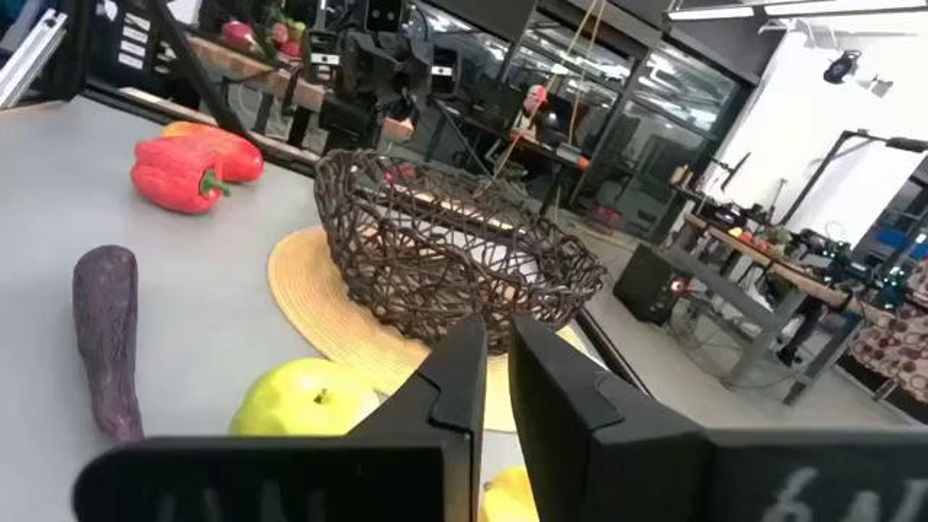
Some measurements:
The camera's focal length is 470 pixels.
Question: To tow the green apple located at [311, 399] closer to the centre of the photo, which side of it should the rope be tied to, right or left?
Answer: Right

Question: If the green apple were moved to the opposite side of the gripper, would it then be to the right of the gripper from the camera's view?
Answer: Yes

